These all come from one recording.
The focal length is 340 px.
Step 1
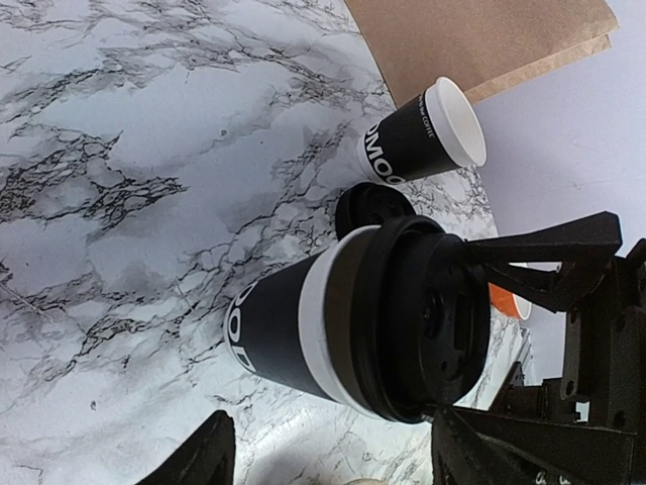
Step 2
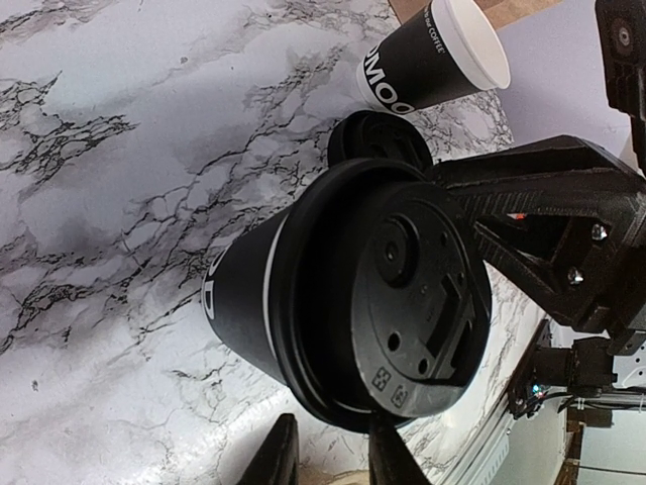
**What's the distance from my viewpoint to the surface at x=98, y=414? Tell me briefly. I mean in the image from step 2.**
The surface at x=98, y=414 sits about 5.1 in away.

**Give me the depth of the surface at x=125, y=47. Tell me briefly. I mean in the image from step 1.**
Looks like 7.3 in.

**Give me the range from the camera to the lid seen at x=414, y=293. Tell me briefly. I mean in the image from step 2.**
Approximately 3.8 in.

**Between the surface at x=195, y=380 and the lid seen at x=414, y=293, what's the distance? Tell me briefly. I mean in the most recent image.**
They're about 5.2 in apart.

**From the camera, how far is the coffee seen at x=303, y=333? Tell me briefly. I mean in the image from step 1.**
Its depth is about 5.0 in.

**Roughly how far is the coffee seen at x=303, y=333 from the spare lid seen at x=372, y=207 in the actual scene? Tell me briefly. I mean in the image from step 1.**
About 7.2 in, straight-line.

